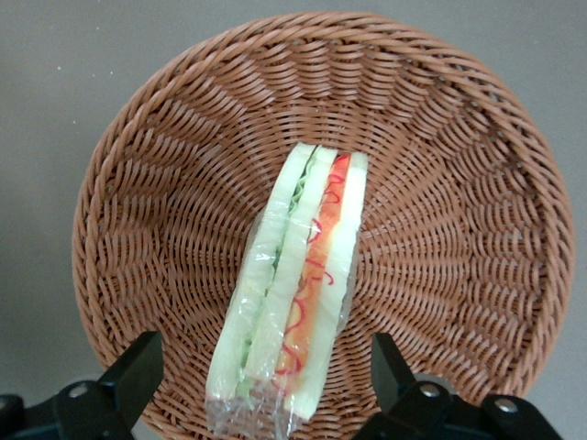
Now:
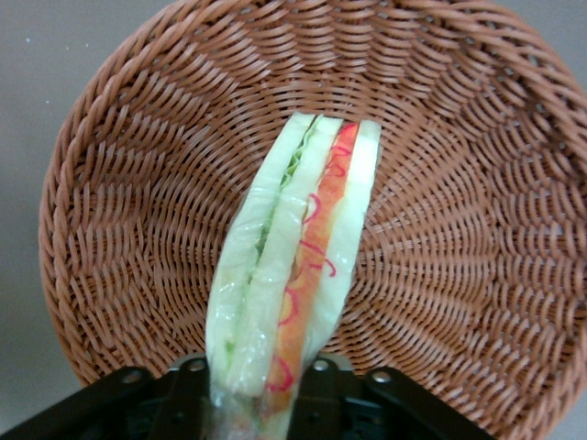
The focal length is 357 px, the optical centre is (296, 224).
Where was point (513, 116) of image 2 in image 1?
[479, 140]
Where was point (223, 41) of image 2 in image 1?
[236, 75]
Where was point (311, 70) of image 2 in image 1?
[309, 97]
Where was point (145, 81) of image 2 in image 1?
[169, 108]
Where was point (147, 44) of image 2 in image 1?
[173, 78]
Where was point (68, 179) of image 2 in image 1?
[100, 191]
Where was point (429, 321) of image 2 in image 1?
[413, 315]
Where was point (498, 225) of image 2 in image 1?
[471, 231]
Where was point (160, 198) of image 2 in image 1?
[176, 207]
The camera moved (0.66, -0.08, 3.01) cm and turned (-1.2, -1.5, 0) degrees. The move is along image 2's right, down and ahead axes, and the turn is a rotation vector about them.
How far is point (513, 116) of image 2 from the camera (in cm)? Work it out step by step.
Match in image 1: (479, 140)
Lens distortion: small
With the camera's turn undone = (479, 140) rotated by (1.2, 1.5, 0) degrees = (492, 131)
Parallax in x = 492 - 513 = -21 px
Pixels from centre = 492 - 296 = 196 px
Depth = (focal length · move right - pixels from centre · move ahead) / parallax = (357 · 0.66 - 196 · 3.01) / (-21) = (235.62 - 589.96) / (-21) = -354.34 / (-21) = 16.9 cm
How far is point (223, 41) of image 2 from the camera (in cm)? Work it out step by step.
Match in image 1: (236, 75)
Lens distortion: small
With the camera's turn undone = (236, 75) rotated by (1.2, 1.5, 0) degrees = (245, 67)
Parallax in y = 67 - 41 = 26 px
Pixels from centre = 67 - 224 = -157 px
Depth = (focal length · move down - pixels from centre · move ahead) / parallax = (357 · (-0.08) - (-157) · 3.01) / 26 = (-28.56 - (-472.57)) / 26 = 444.01 / 26 = 17.1 cm
